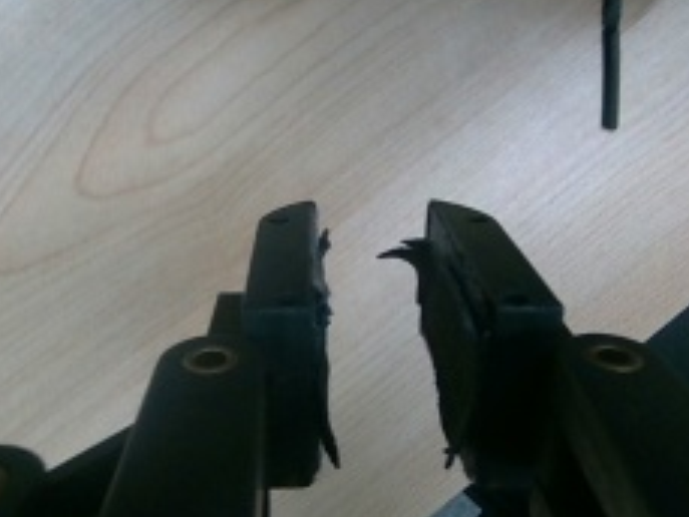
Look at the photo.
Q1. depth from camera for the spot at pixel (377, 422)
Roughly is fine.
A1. I'd say 0.18 metres.

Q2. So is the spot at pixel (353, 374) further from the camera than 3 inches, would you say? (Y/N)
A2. Y

